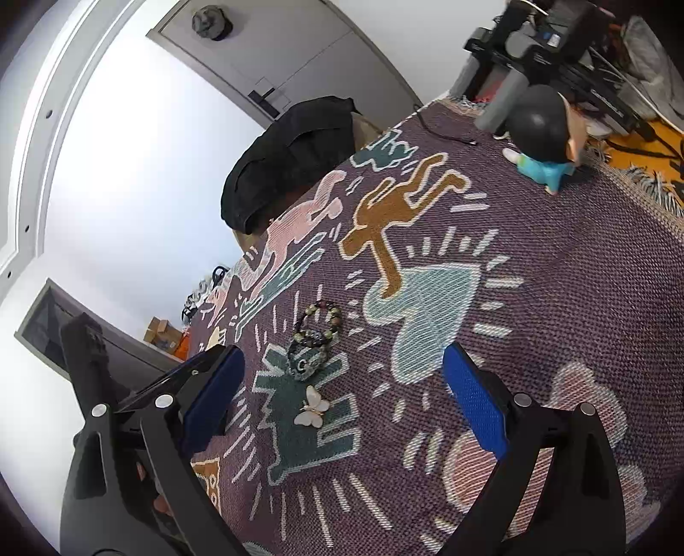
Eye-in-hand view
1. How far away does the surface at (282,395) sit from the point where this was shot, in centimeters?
26.5cm
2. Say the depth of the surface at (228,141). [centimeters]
143.4cm
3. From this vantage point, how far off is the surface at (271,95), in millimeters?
1299mm
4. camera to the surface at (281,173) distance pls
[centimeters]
67.2cm
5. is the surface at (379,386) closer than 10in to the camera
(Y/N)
Y
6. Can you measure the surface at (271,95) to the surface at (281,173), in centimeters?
106.4cm
